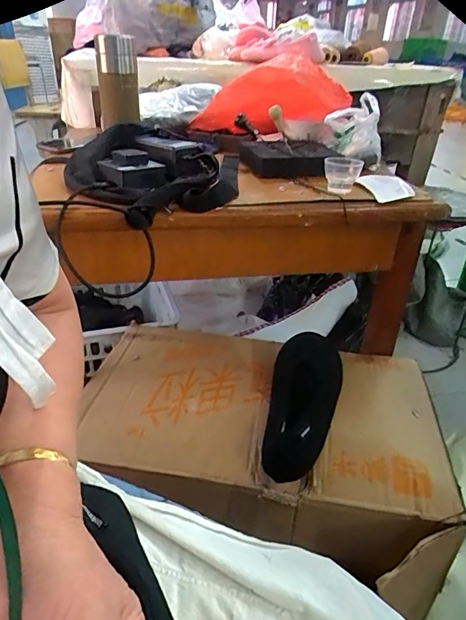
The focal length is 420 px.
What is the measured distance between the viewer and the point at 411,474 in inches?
21.63

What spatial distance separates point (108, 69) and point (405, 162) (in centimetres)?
94.9

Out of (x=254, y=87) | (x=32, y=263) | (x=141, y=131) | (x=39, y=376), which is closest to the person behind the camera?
(x=39, y=376)

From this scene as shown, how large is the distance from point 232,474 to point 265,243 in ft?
1.05

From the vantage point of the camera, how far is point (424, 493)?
0.53m

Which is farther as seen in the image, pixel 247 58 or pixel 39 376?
pixel 247 58

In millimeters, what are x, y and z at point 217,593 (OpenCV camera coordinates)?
(-12, 213, 318)

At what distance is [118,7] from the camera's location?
48.38 inches

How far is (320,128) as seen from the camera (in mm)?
802

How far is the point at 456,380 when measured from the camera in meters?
1.14

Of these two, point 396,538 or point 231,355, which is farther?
point 231,355

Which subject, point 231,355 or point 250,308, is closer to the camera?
point 231,355

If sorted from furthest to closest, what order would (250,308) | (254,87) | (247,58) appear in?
(250,308), (247,58), (254,87)

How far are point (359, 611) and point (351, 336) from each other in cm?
84.1

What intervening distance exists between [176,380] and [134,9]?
3.694 ft

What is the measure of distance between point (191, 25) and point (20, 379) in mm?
1402

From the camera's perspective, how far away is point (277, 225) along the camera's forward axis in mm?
595

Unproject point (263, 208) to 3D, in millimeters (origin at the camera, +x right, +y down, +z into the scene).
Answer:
(42, -139, 580)

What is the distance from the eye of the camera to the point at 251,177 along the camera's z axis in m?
0.71

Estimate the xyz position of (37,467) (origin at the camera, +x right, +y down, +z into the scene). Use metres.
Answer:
(-0.120, 0.097, 0.261)

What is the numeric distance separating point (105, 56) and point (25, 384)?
0.70 m

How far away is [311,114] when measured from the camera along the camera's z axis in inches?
31.96

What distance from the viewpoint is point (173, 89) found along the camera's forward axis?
997mm
